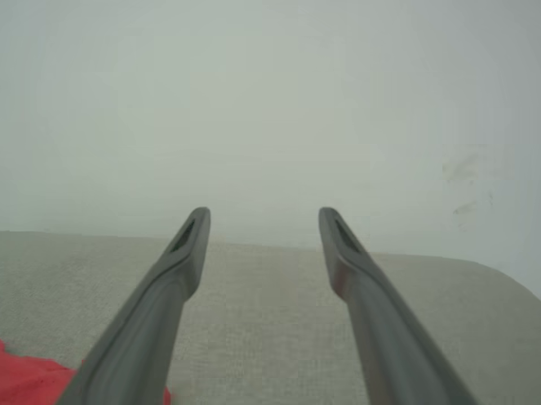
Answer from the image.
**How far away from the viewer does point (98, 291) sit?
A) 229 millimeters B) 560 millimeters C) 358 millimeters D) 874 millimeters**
C) 358 millimeters

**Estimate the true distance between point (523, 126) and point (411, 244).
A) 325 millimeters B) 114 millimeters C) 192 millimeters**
A) 325 millimeters

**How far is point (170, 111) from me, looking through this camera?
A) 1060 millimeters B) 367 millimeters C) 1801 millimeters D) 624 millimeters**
D) 624 millimeters

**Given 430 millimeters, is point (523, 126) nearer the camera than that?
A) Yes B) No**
B) No

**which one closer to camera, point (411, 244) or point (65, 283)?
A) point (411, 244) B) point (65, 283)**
B) point (65, 283)

